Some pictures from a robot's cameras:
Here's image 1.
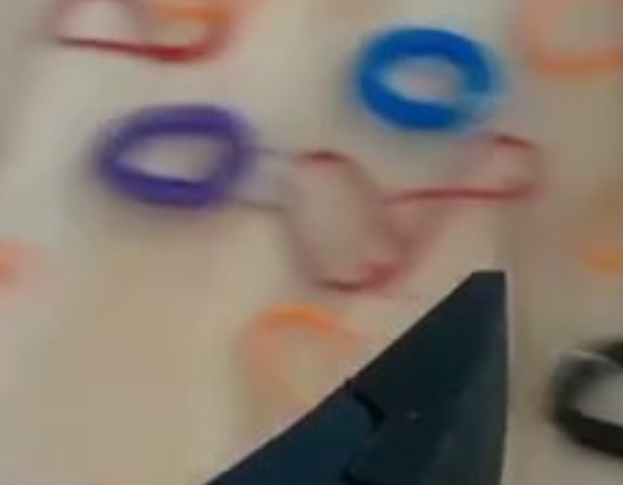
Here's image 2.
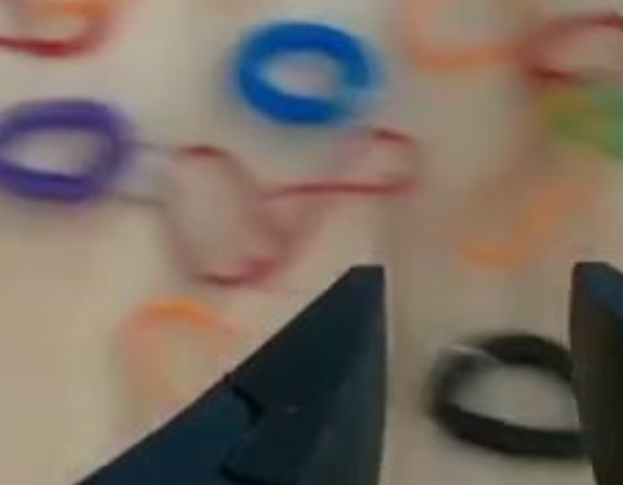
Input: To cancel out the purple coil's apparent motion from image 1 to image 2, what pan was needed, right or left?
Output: left
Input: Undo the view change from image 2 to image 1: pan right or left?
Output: right
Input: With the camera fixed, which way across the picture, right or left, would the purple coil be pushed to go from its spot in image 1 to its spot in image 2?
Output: left
